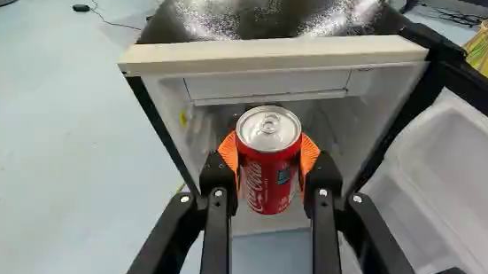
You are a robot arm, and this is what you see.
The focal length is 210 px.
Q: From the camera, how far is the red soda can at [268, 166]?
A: 146 mm.
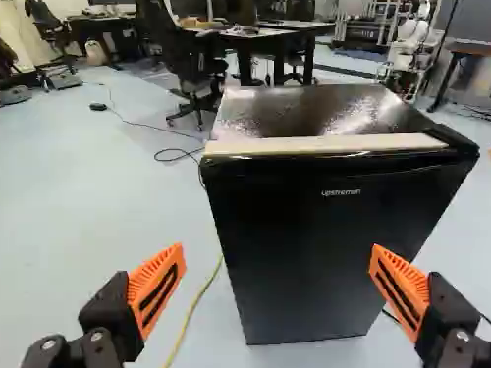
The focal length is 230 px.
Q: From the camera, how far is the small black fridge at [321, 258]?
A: 546 mm.
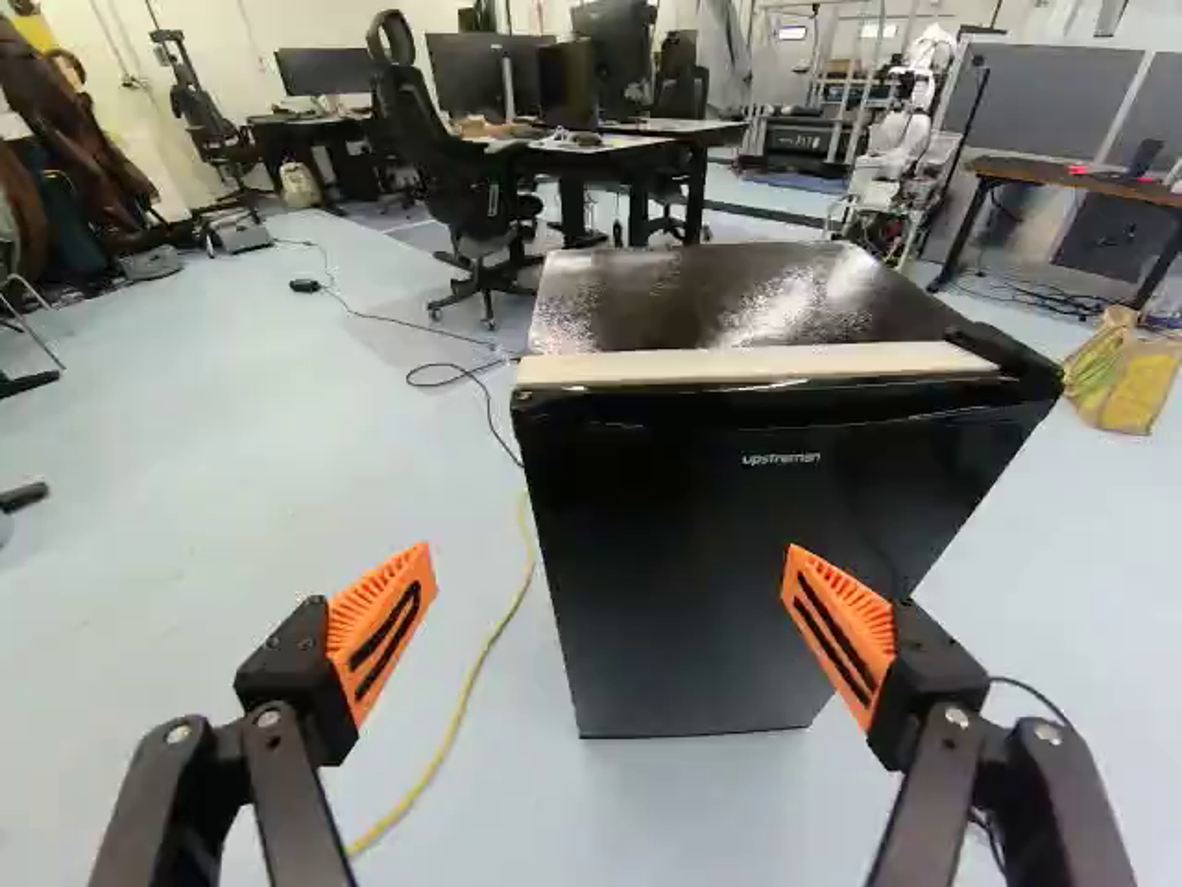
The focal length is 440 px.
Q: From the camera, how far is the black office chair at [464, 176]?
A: 1831 mm.
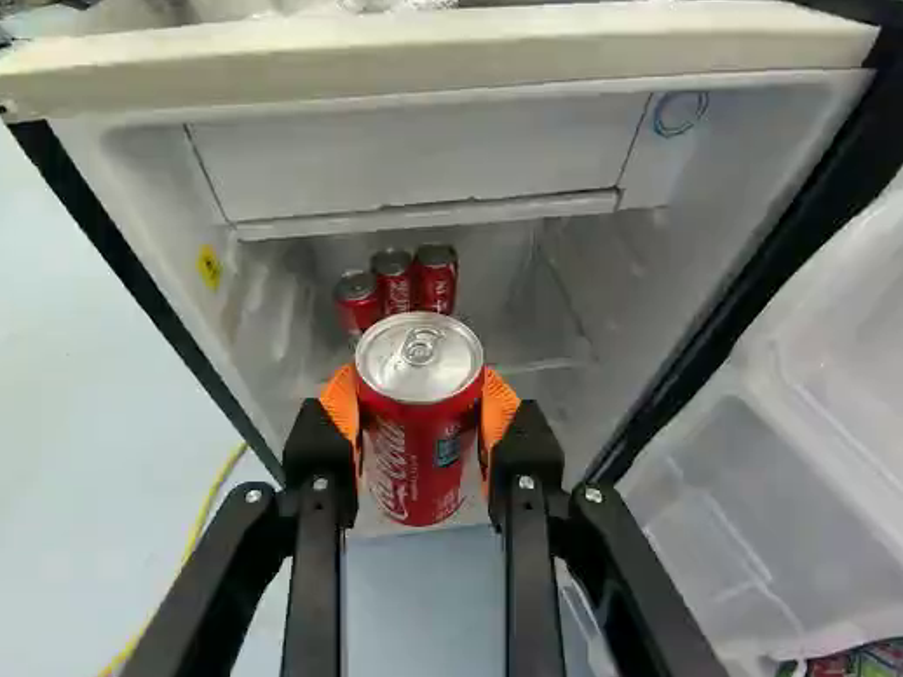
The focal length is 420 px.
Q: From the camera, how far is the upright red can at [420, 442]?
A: 149 mm.
